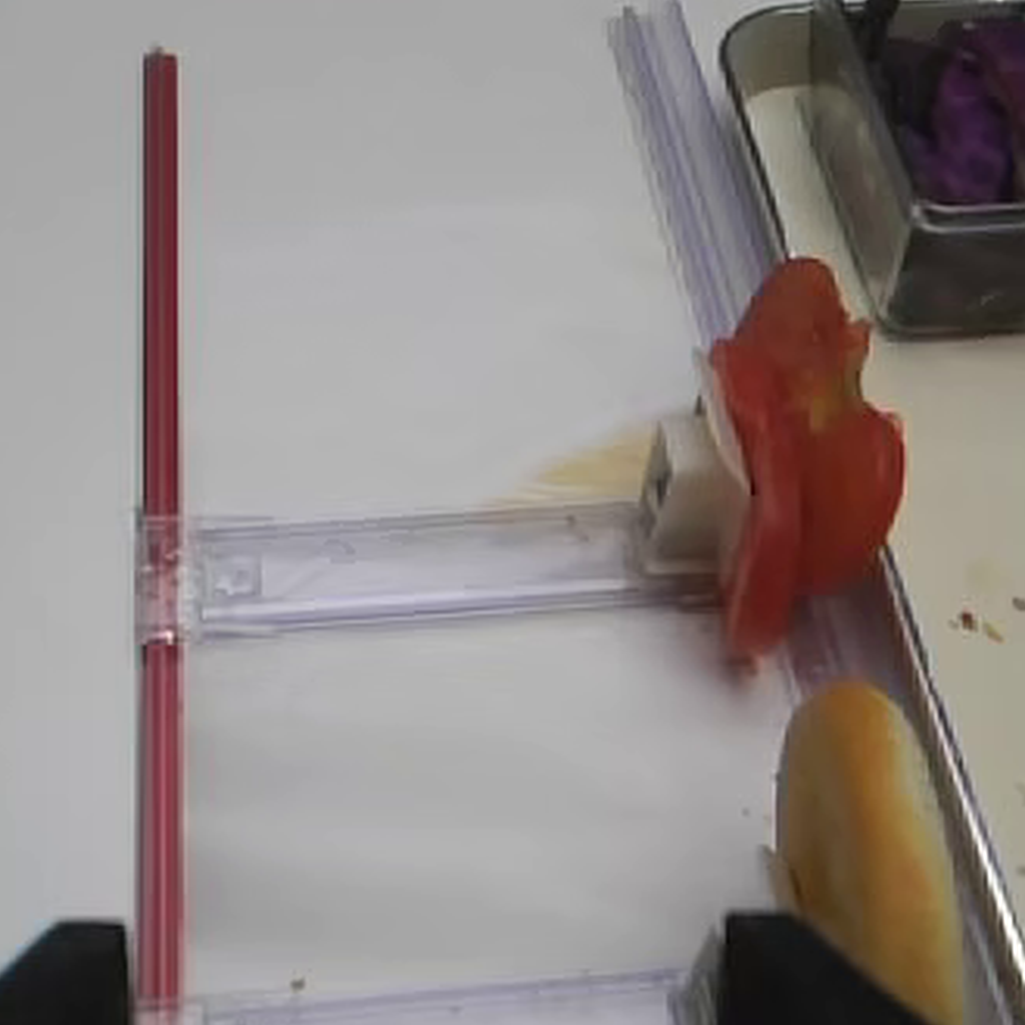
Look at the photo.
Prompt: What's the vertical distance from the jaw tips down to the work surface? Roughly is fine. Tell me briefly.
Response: The fingertips are 21 cm off the work surface.

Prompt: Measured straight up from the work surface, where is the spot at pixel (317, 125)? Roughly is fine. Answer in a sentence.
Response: Relative to the work surface, the height of the spot at pixel (317, 125) is 0 cm.

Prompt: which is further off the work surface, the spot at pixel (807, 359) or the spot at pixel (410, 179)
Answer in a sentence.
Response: Of the spot at pixel (807, 359) and the spot at pixel (410, 179), the spot at pixel (807, 359) is higher.

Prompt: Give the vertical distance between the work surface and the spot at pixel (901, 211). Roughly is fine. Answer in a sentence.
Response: The spot at pixel (901, 211) is 4 cm above the work surface.

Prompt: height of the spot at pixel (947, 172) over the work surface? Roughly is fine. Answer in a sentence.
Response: Measured up from the work surface, the spot at pixel (947, 172) is at 3 cm.

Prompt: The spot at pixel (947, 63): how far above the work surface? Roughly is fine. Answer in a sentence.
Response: The spot at pixel (947, 63) is 3 cm above the work surface.

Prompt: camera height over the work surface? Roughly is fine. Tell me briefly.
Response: The camera is 33 cm above the work surface.

